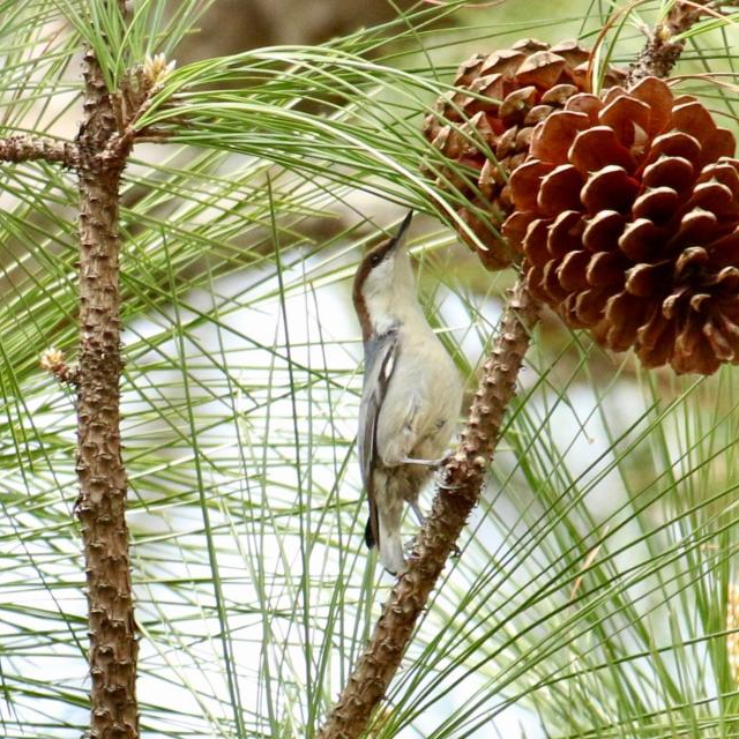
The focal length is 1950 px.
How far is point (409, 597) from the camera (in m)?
0.383
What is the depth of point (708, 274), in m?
0.357
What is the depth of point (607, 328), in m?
0.360
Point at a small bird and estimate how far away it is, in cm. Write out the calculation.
Pixel: (397, 393)
Edge pixels: (401, 569), (408, 216)
Apparent size = √((408 - 401)² + (569 - 216)²) = 353 px
True size ≈ 10.0 cm
Depth = focal length · true size / apparent size = 1950 · 10.0 / 353 = 55.2 cm
